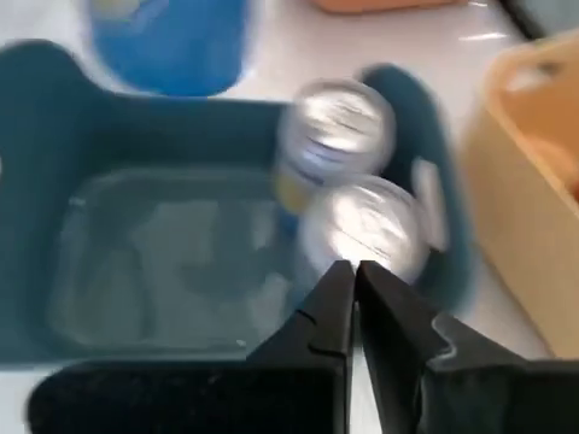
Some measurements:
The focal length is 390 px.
How far is the surface at (566, 292) from me, looking through this camera? 24.8 centimeters.
In terms of distance to the camera, which is greater: the surface at (346, 340) or the surface at (68, 130)? The surface at (68, 130).
Quick one: how much further out is the surface at (339, 30) than the surface at (571, 311)? 19.4 centimeters.
Give the 3D distance separating the surface at (68, 130) and the surface at (72, 323). 13.3 centimeters.
Depth reading at the surface at (88, 311)? 28.8 centimeters.
How far away does the surface at (72, 323) sit from the point where this was shot? 28.4 centimeters.
How far is it from the surface at (339, 30) over to the surface at (88, 311)? 37.9 centimeters.
I need the actual distance from the surface at (571, 311) to the surface at (346, 340), not the on-screen one. 26.5 centimeters.
